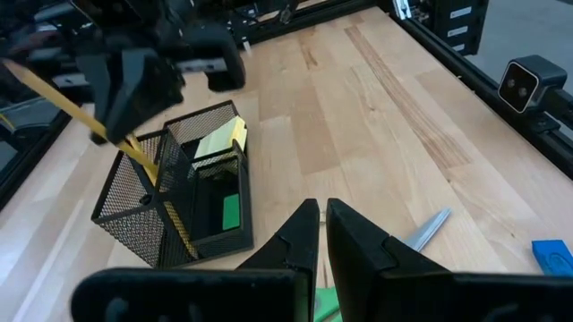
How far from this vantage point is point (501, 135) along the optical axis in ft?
1.007

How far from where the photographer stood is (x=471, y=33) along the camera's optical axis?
2.228 feet

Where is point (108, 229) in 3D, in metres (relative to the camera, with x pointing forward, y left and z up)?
(0.232, 0.145, -0.052)

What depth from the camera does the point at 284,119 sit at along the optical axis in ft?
1.402

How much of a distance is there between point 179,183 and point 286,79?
0.993ft

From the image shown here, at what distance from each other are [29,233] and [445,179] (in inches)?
20.81

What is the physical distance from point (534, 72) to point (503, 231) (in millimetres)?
162

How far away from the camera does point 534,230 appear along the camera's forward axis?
233 mm

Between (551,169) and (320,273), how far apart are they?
0.236 metres

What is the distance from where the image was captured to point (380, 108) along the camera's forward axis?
15.27 inches

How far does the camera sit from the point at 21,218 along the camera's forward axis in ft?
1.391

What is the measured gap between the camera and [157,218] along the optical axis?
0.829 ft

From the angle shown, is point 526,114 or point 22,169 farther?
point 22,169

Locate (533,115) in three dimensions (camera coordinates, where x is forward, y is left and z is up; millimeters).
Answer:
(299, -254, 51)

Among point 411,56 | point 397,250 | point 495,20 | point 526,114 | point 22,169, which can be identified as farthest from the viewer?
point 495,20

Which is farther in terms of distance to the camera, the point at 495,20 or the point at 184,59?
the point at 495,20

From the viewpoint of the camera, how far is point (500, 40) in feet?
6.071

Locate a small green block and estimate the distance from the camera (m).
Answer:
(231, 212), 0.313 m
